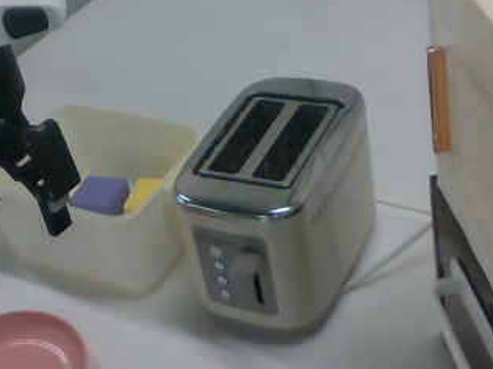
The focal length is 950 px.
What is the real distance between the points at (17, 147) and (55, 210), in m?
0.060
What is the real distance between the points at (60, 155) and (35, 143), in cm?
2.7
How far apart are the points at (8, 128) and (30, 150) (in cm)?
2.6
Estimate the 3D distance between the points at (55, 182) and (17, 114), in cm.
6.0
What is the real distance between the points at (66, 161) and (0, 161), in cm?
5.5
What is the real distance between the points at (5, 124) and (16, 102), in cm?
1.9
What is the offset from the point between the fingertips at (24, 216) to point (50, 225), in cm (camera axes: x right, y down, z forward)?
2.6, 0.4, -4.5
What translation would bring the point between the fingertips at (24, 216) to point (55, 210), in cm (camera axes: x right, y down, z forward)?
3.1, -1.0, -5.4
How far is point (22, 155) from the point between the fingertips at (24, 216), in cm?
7.5
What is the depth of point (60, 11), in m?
0.690
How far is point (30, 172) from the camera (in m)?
0.748
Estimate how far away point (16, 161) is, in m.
0.756
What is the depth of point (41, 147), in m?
0.715
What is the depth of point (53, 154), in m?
0.728
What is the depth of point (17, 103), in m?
0.734
